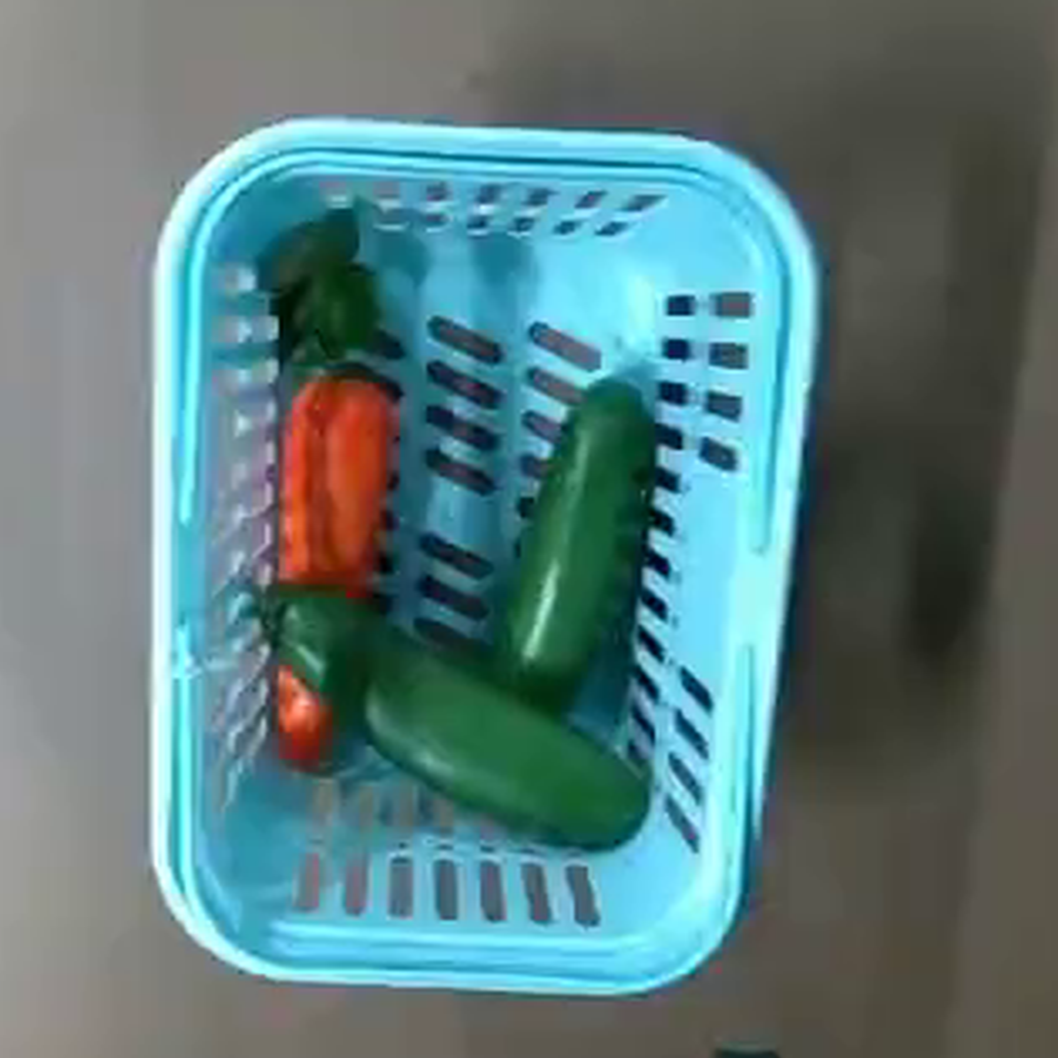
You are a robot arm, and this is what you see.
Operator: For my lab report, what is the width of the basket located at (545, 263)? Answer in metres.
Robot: 0.198 m
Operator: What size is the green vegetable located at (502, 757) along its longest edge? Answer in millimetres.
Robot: 164 mm
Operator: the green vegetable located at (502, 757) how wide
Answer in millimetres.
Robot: 46 mm
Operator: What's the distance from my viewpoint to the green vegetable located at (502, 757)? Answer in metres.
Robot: 0.500 m
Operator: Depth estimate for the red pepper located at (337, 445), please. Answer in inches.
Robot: 20.2 in
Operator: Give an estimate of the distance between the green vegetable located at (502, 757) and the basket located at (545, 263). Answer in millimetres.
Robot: 203 mm
